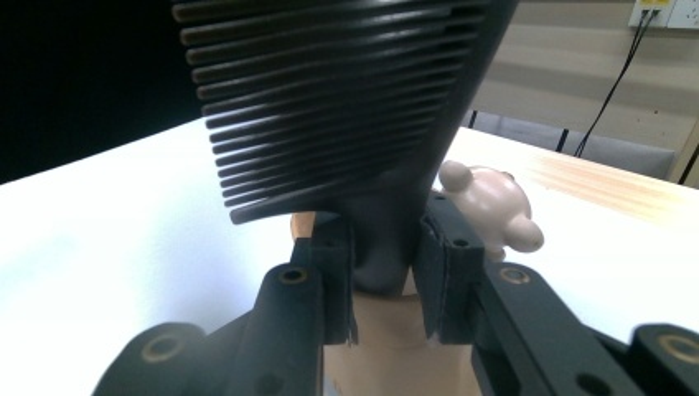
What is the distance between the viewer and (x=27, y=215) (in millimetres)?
312

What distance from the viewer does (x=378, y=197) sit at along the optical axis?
3.12 inches

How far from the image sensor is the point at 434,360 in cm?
9.4

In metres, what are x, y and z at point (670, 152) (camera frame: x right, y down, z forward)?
(1.005, -0.139, 1.112)

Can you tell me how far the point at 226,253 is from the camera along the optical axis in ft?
0.800

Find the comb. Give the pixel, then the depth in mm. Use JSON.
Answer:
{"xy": [330, 99], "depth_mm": 64}

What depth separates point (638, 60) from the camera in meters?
1.048

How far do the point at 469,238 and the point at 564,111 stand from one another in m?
1.420

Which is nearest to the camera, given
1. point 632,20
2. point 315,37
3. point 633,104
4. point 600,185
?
point 315,37

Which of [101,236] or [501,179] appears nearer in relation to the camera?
[501,179]

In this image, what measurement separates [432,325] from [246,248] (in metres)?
0.188

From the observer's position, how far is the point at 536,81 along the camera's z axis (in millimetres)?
1276

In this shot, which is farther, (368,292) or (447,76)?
(368,292)

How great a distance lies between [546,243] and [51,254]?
344mm

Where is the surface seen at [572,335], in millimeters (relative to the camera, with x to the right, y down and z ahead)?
(34, 21, 54)

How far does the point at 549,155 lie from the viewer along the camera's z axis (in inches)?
13.83

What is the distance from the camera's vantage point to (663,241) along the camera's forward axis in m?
0.215
